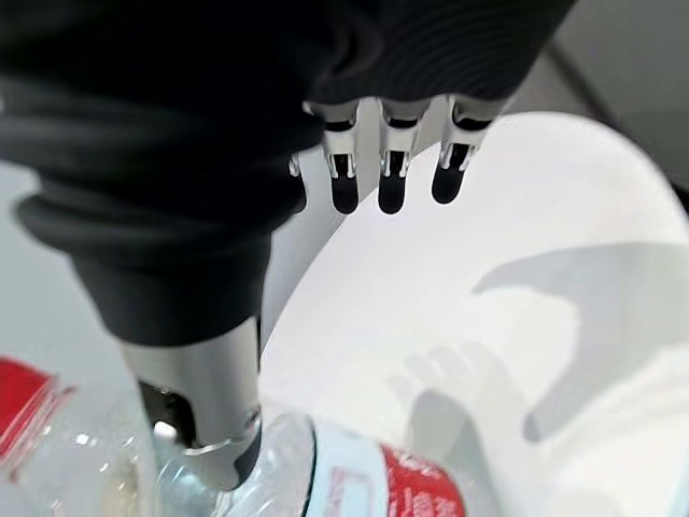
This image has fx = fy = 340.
[request] Identify whichever of point (264, 232) and point (673, 415) lies farther from the camera.
[reply] point (673, 415)
[request] Who's closer to the camera, point (327, 471) or point (391, 291)?
[reply] point (327, 471)
[request] Estimate depth: point (578, 364). A rough figure will do.
[reply] 21 cm
[request] depth of point (564, 331)
A rough figure will do.
[reply] 22 cm
